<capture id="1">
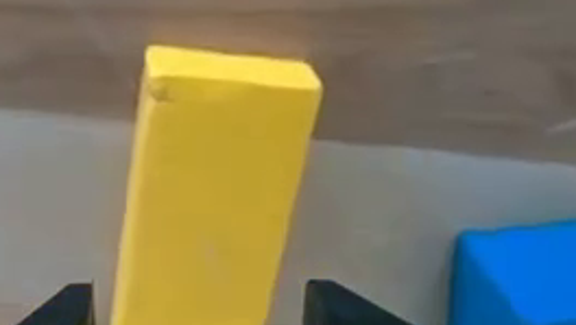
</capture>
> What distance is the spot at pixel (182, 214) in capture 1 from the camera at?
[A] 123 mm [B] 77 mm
[A]
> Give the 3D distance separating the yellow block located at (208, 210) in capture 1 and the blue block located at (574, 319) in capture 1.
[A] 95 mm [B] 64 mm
[B]
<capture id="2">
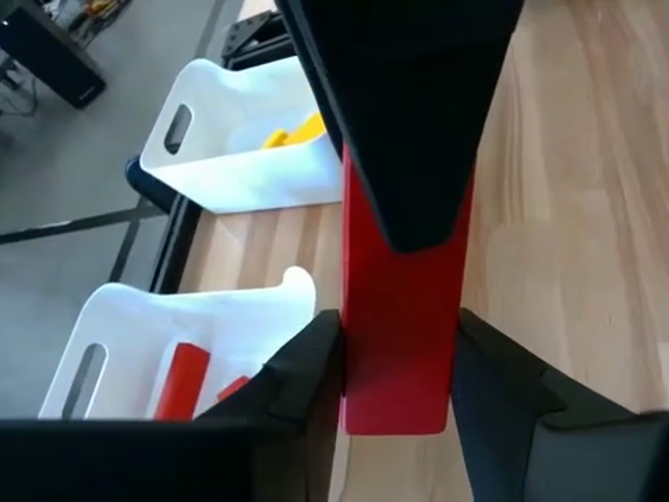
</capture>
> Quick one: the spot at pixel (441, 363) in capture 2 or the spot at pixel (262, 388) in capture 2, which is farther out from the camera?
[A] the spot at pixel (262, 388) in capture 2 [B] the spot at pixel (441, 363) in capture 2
[B]
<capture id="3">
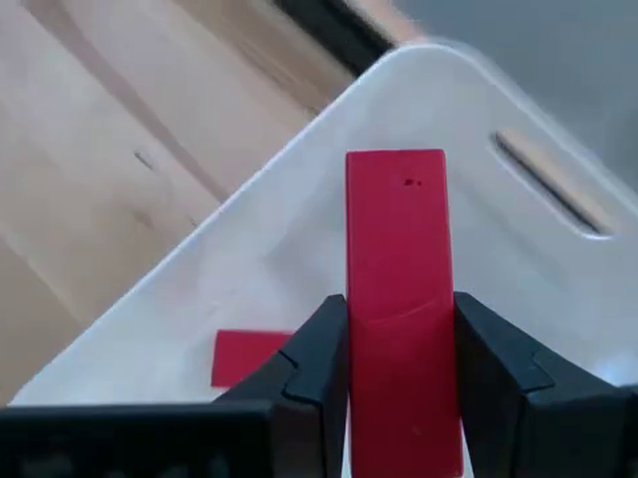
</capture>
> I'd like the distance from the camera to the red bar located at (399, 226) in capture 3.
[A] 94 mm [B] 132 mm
[A]
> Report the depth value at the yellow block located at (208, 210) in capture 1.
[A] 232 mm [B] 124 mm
[B]
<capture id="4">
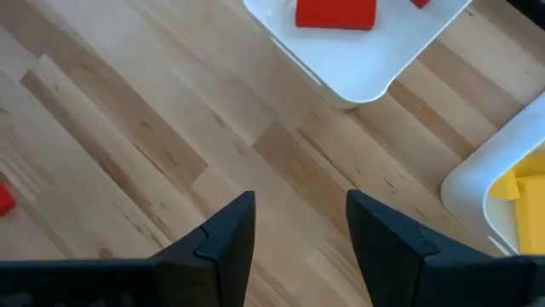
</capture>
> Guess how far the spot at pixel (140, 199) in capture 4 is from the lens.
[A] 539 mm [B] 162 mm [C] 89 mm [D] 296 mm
[D]
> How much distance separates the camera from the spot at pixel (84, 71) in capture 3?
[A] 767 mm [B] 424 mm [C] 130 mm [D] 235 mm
[D]
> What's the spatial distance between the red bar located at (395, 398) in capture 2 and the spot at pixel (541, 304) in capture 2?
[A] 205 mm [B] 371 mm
[A]
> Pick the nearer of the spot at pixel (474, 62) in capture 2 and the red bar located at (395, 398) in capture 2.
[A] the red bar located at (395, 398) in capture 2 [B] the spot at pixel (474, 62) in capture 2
[B]
